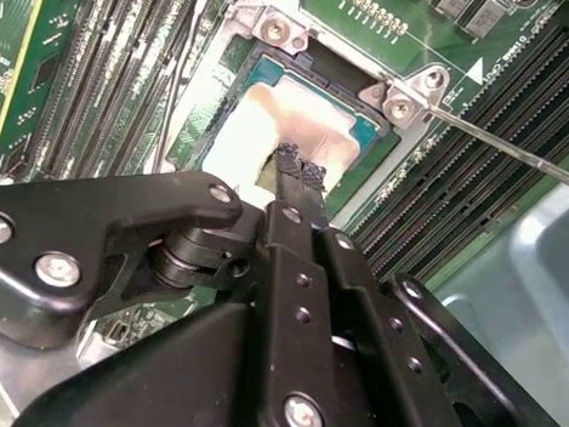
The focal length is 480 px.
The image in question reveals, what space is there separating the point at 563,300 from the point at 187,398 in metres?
0.139

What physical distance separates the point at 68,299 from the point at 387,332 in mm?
57

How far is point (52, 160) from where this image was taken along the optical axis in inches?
6.59

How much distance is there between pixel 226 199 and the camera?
111 mm

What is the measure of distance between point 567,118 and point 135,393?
0.519 feet

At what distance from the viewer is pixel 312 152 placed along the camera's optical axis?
16.2 centimetres

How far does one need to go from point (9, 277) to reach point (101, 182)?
0.033 m

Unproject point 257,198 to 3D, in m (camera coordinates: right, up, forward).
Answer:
(-0.008, 0.005, 0.150)

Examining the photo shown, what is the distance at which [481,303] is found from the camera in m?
0.185

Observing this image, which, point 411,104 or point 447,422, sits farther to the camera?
point 411,104

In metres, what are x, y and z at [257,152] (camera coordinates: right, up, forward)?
(-0.009, 0.021, 0.162)

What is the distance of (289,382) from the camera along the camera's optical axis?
2.58 inches

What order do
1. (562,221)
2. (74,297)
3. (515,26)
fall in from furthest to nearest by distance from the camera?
1. (562,221)
2. (515,26)
3. (74,297)

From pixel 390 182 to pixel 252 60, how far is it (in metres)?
0.066

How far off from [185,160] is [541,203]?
130mm

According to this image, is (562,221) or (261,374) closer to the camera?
(261,374)

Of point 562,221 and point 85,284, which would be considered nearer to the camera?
point 85,284

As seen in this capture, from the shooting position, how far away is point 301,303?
8.5 centimetres

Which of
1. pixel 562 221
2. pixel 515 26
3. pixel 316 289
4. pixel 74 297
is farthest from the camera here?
pixel 562 221

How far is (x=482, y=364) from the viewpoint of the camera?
106mm

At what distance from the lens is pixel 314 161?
163 mm

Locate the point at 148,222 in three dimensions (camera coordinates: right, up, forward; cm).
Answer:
(-2.6, -0.2, 9.1)

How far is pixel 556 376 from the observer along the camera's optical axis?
147 millimetres
